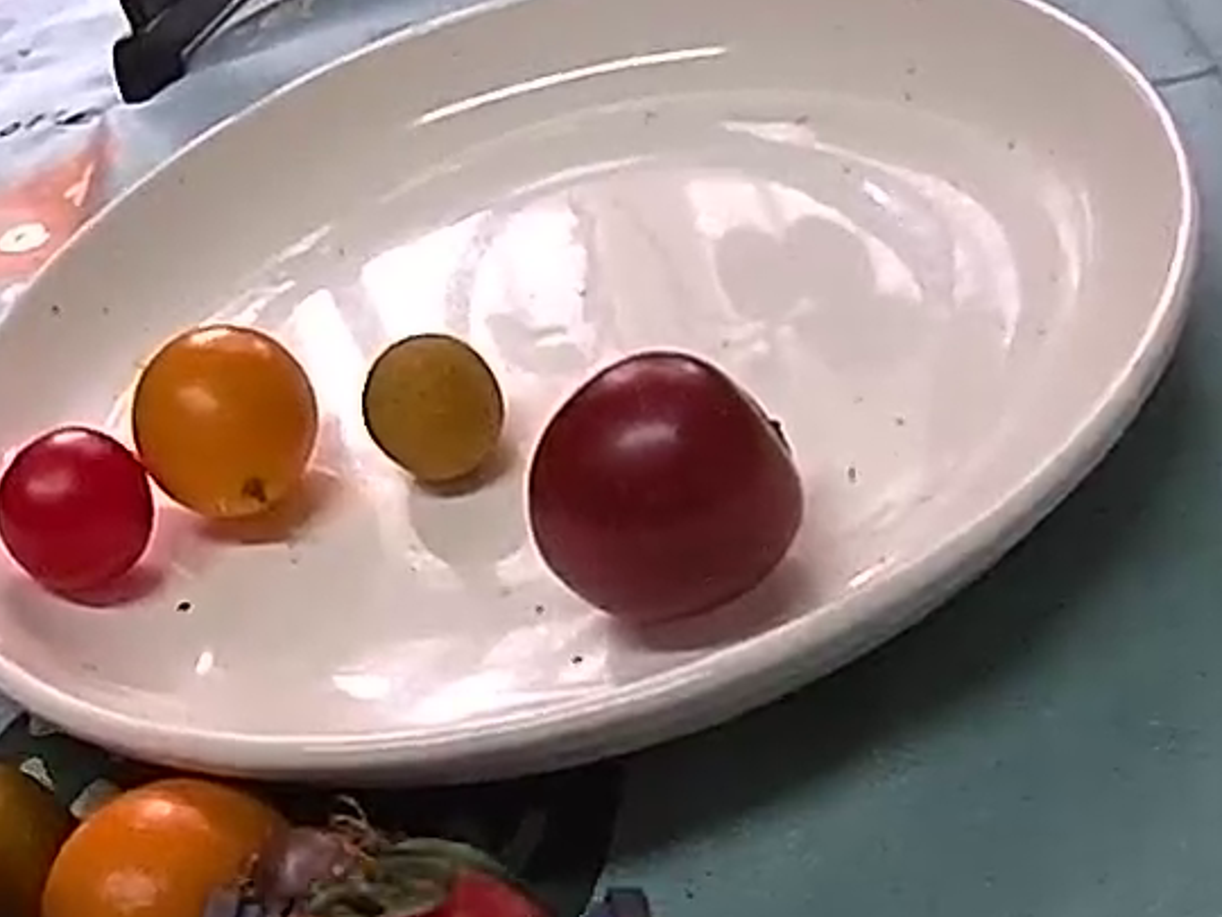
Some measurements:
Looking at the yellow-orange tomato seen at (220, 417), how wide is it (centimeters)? about 3.6 cm
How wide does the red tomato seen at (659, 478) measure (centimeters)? about 3.8 cm
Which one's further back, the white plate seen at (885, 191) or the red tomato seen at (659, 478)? the white plate
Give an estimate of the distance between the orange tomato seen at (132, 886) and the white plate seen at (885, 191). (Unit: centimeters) about 21.0 cm
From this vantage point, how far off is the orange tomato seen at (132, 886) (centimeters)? about 17.7 cm
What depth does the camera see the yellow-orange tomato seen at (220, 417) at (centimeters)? about 25.1 cm
